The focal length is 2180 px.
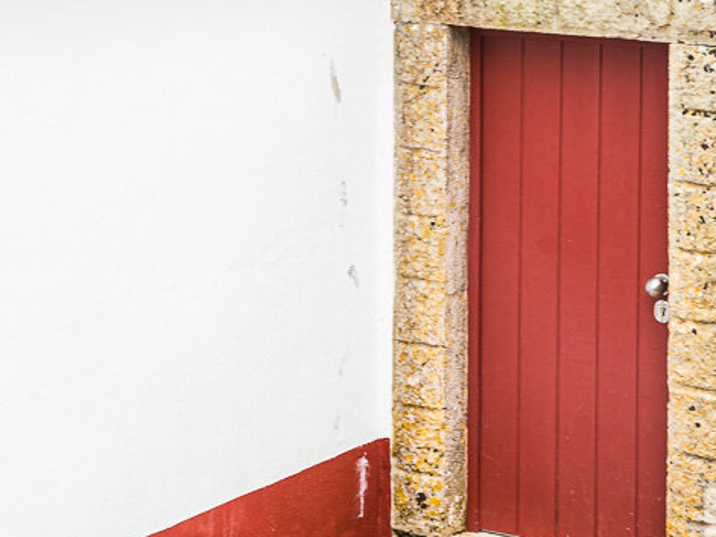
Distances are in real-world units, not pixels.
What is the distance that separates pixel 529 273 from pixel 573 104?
65cm

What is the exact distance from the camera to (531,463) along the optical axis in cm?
814

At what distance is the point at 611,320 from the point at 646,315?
0.48ft

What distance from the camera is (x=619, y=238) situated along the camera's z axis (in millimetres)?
7814

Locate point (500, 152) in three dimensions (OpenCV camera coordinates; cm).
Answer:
(52, -42, 803)

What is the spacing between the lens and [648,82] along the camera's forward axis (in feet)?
25.1

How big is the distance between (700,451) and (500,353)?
0.97 m

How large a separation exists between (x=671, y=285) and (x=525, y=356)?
78 centimetres

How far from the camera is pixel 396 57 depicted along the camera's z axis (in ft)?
26.2

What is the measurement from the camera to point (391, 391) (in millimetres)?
8212

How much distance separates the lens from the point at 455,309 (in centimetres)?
809

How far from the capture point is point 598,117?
7785mm

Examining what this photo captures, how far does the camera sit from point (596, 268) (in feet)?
25.9

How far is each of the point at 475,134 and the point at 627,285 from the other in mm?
797

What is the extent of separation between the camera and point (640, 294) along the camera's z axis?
25.6ft

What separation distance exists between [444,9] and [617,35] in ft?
2.20

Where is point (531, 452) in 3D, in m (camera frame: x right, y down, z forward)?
(0.64, 0.68, 8.14)

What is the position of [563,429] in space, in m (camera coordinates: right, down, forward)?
(0.75, 0.59, 8.05)
